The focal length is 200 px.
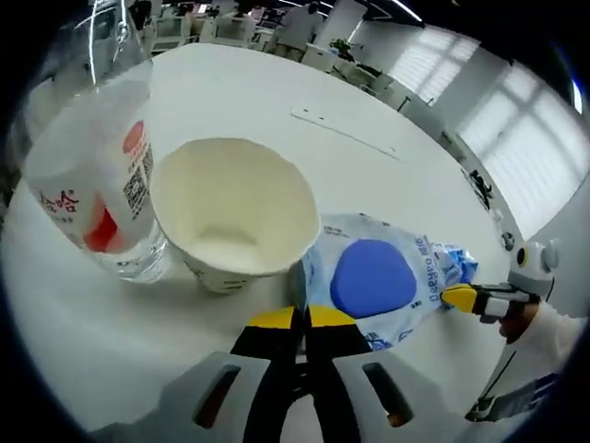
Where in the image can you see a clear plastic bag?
(373, 281)

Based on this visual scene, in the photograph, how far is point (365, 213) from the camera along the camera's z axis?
0.761 ft

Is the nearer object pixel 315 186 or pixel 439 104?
pixel 315 186

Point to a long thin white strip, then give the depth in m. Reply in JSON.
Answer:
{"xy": [346, 134], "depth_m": 0.342}

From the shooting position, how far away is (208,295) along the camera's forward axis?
0.388 feet

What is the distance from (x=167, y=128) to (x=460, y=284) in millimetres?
424

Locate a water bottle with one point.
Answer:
(88, 174)

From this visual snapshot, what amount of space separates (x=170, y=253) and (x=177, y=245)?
0.092m

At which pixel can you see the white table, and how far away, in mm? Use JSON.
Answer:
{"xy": [230, 102], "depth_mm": 257}

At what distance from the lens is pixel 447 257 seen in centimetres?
22.5

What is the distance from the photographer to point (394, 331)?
0.149m

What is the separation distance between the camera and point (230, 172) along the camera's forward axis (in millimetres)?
97

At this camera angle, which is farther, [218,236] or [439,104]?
[439,104]

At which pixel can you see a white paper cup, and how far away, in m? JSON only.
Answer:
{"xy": [235, 211], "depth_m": 0.121}

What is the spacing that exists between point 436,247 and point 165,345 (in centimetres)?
33.0

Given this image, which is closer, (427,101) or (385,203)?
(385,203)

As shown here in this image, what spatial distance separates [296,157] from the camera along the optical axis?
0.237m

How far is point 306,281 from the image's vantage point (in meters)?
0.132

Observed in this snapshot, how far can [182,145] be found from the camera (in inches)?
2.94

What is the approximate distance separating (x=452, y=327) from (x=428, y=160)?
0.555m

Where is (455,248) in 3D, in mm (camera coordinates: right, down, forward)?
(306, 56, 293)

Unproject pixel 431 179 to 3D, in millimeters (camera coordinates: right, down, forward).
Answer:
(362, -113, 444)
